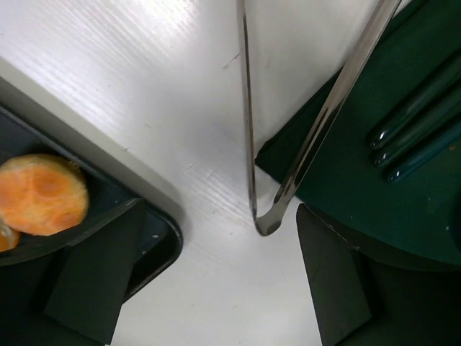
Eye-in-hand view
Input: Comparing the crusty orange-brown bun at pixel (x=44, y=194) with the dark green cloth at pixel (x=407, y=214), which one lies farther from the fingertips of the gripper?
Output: the dark green cloth
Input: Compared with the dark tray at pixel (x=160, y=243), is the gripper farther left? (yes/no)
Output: no
